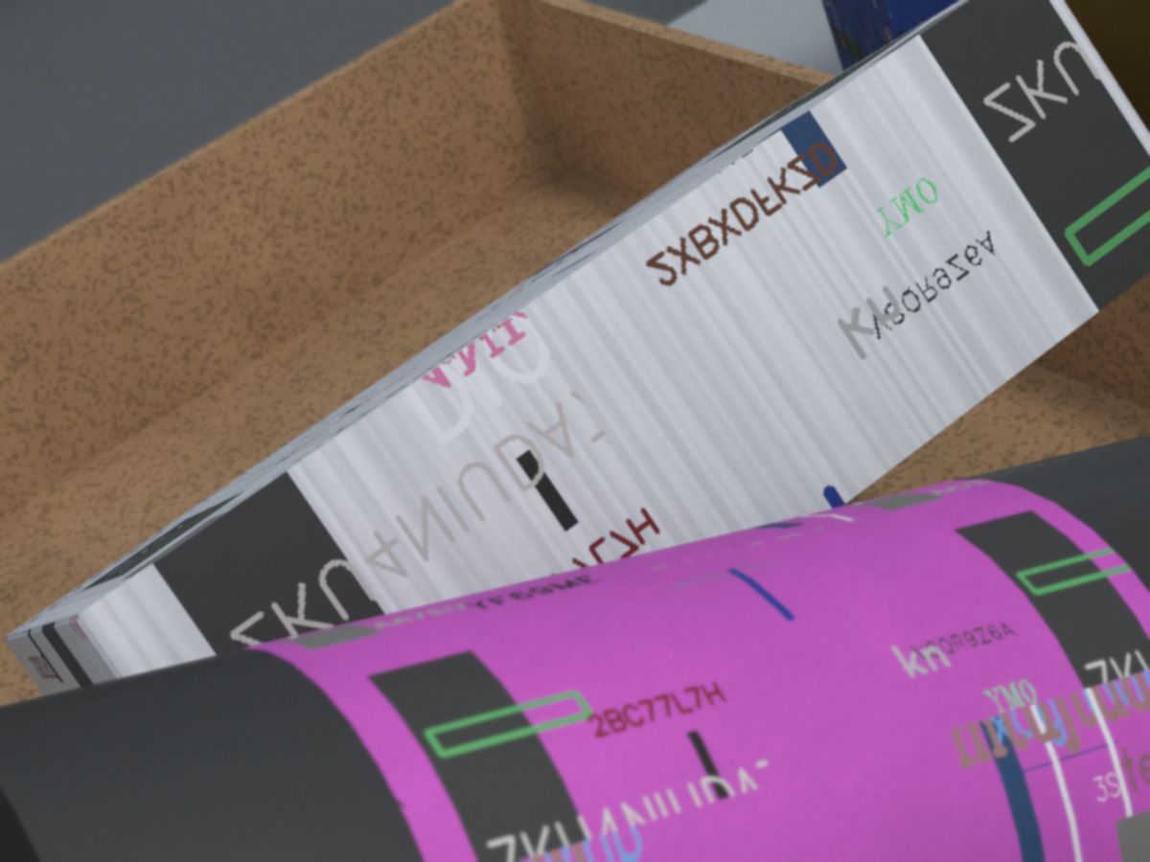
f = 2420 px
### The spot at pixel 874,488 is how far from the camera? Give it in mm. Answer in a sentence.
The distance from the camera to the spot at pixel 874,488 is 623 mm.

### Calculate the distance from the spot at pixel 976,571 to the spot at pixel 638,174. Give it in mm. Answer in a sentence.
Between the spot at pixel 976,571 and the spot at pixel 638,174, the distance is 481 mm.

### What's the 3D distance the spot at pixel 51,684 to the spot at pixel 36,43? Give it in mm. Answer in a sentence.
Taking depth into account, the spot at pixel 51,684 and the spot at pixel 36,43 are 3458 mm apart.

